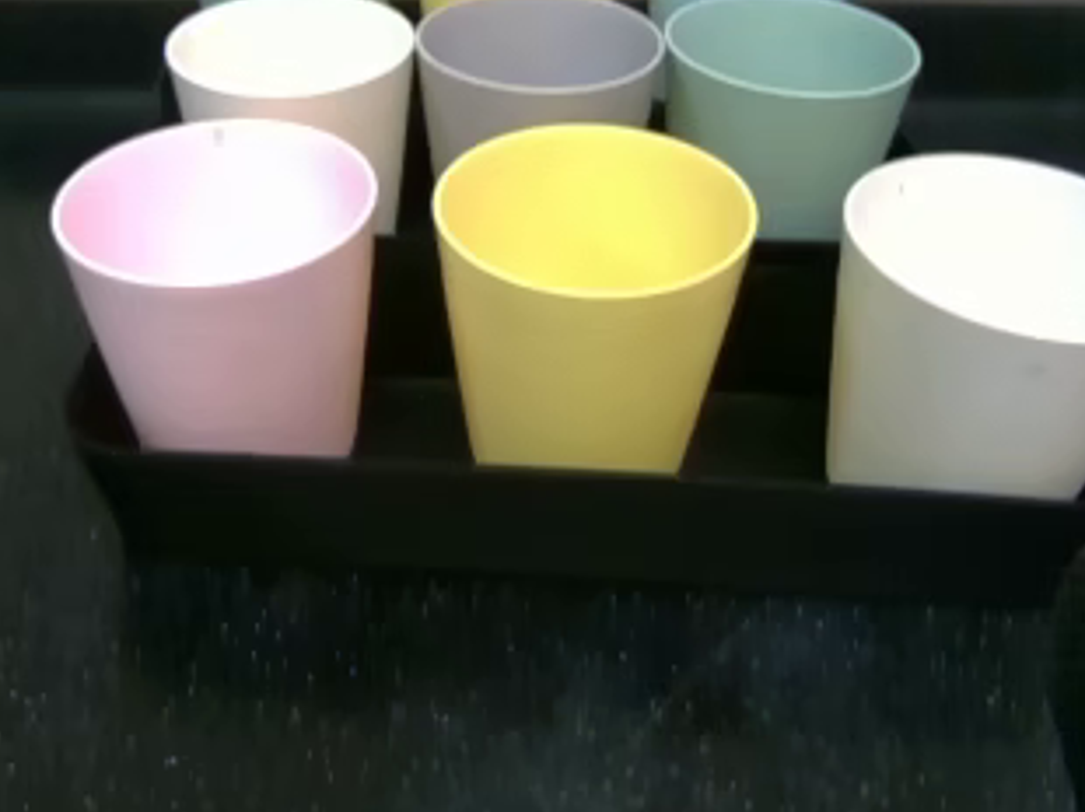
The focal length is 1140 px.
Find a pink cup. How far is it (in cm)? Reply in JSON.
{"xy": [208, 222], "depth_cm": 31.3}
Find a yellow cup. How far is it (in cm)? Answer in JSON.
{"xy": [596, 215], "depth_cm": 31.1}
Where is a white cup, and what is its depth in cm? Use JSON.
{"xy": [1023, 285], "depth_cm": 28.6}
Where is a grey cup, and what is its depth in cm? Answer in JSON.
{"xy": [540, 57], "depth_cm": 39.0}
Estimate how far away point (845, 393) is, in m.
0.282
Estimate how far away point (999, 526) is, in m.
0.261
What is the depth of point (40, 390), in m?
0.354
